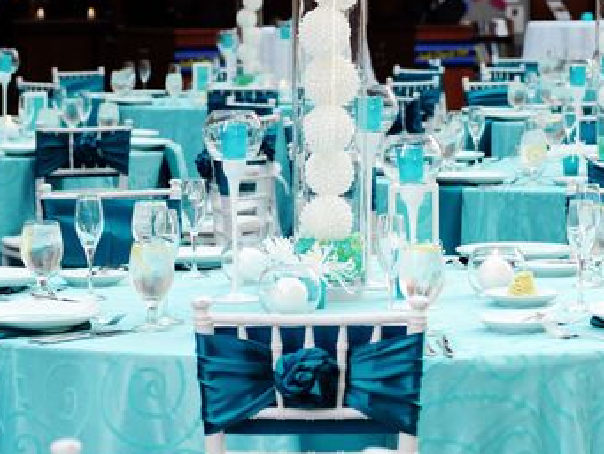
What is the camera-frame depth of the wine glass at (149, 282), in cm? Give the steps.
Edge pixels: (153, 238), (150, 326)
Real size across the line of sight ≈ 17.5 cm
Size in pixels = √((153 − 150)² + (326 − 238)²) = 88 px
Focal length ≈ 2140 px
Depth = focal length × real size / size in pixels = 2140 × 17.5 / 88 = 425.6 cm
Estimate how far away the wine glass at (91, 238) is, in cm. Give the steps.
Edge pixels: (91, 194), (91, 295)
Real size across the line of sight ≈ 22.2 cm
Size in pixels = 295 − 194 = 101 px
Depth = focal length × real size / size in pixels = 2140 × 22.2 / 101 = 470.4 cm
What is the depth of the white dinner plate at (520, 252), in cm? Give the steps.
Edge pixels: (456, 251), (569, 251)
Real size across the line of sight ≈ 28.8 cm
Size in pixels = 569 − 456 = 113 px
Depth = focal length × real size / size in pixels = 2140 × 28.8 / 113 = 545.4 cm
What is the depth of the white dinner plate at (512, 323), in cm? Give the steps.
Edge pixels: (481, 321), (544, 322)
Real size across the line of sight ≈ 12.8 cm
Size in pixels = √((544 − 481)² + (322 − 321)²) = 63 px
Depth = focal length × real size / size in pixels = 2140 × 12.8 / 63 = 434.8 cm
